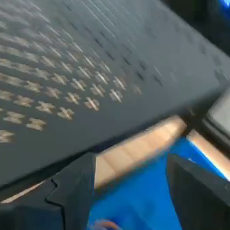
The blue basket at pixel column 136, row 203 lies roughly 0.136 meters from the fingertips.
